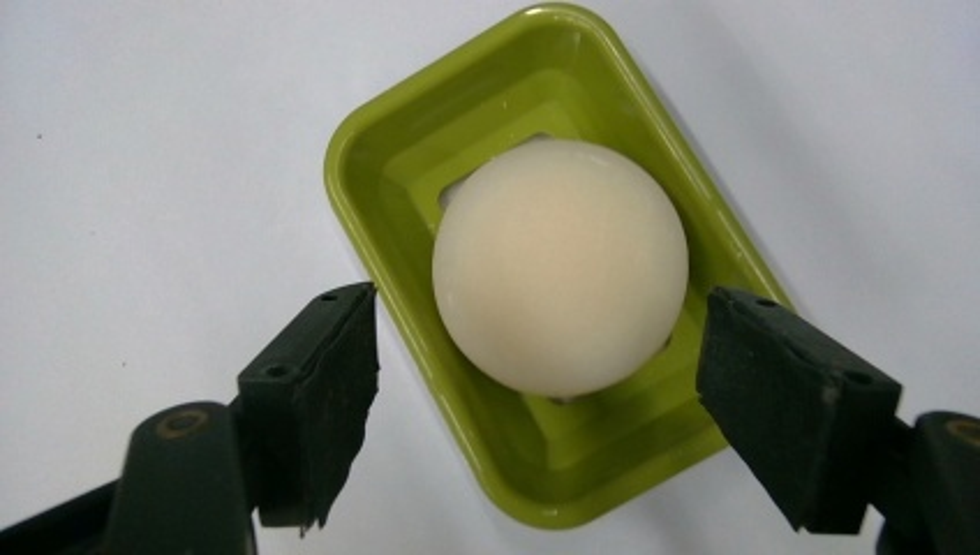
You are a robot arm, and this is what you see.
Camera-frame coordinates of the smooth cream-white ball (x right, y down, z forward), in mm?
(17, -4, 119)
